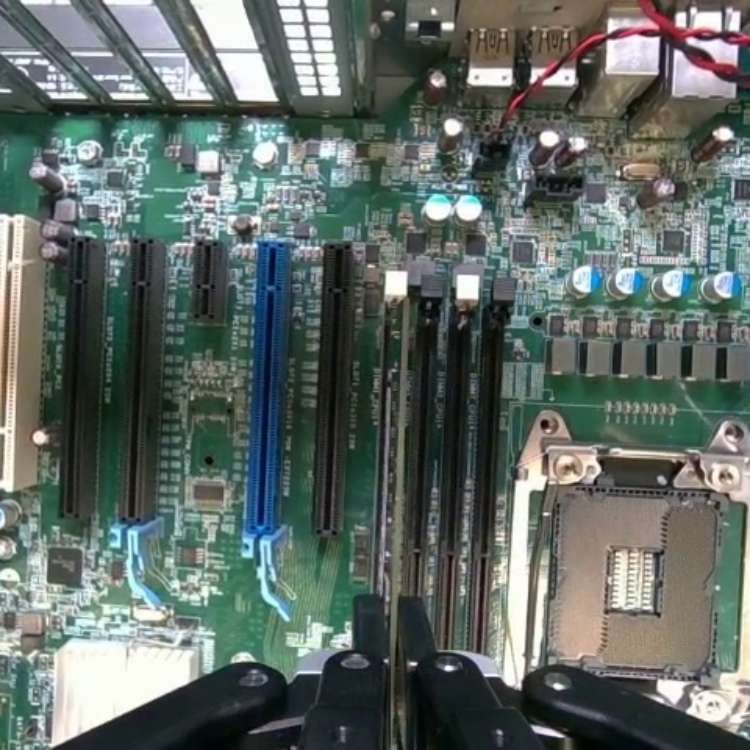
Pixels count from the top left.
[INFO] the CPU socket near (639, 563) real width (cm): 4.9
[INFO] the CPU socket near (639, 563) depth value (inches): 7.5
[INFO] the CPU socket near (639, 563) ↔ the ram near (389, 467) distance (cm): 8.3
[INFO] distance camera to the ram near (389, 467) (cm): 19.6
